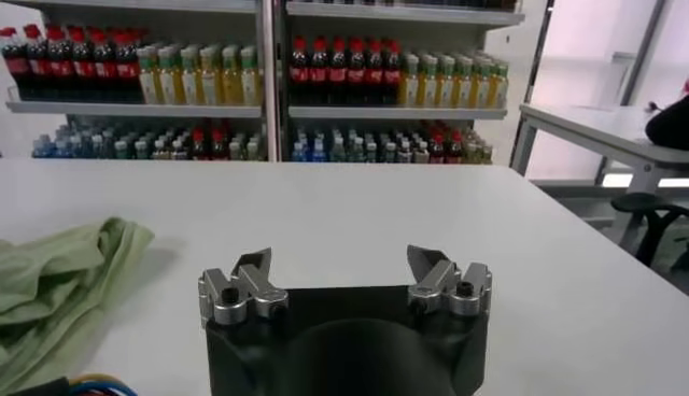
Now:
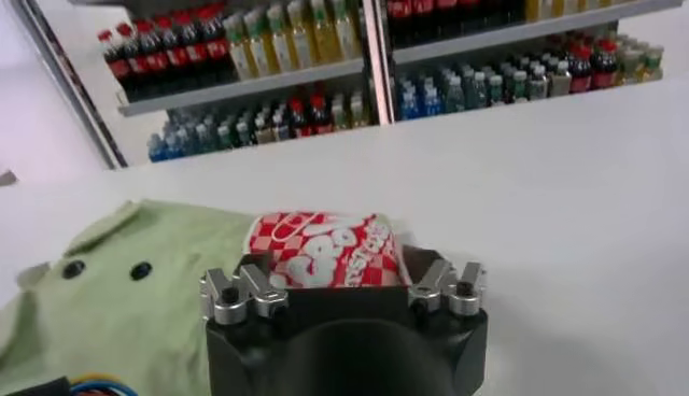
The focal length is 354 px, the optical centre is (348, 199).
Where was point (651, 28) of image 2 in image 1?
[493, 130]
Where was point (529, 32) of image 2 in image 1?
[402, 114]
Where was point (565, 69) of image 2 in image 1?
[425, 148]
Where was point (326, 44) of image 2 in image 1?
[232, 89]
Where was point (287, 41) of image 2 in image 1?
[196, 79]
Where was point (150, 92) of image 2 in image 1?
[47, 94]
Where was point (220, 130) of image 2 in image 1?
[117, 144]
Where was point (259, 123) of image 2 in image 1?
[159, 144]
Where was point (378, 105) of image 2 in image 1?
[269, 150]
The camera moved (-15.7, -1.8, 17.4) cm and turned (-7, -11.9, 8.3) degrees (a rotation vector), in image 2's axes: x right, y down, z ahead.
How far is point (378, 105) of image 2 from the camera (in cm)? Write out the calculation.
Match in image 1: (269, 150)
Lens distortion: small
Without the rotation = (269, 150) rotated by (7, 11.9, -8.3) degrees = (333, 114)
Disparity in x = 333 - 378 = -45 px
Pixels from centre = 333 - 348 = -15 px
Depth = (focal length * move right - pixels from centre * move ahead) / disparity = (354 * (-15.7) - (-15) * 17.4) / (-45) = (-5557.8 - (-261)) / (-45) = -5296.8 / (-45) = 117.7 cm
